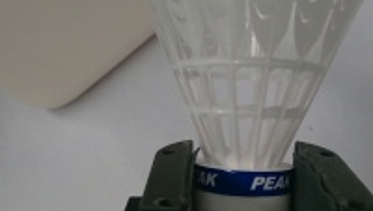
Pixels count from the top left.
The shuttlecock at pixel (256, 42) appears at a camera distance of 0.070m.
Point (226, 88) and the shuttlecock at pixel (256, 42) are 0.010m apart.
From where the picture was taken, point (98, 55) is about 0.242m away.
